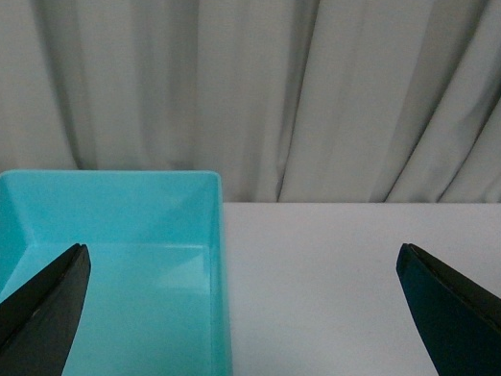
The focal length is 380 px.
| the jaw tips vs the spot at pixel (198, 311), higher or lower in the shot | higher |
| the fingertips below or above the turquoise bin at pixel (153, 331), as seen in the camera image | above |
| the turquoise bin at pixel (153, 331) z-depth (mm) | 365 |
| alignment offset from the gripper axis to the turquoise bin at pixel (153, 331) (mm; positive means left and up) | [56, -250] |
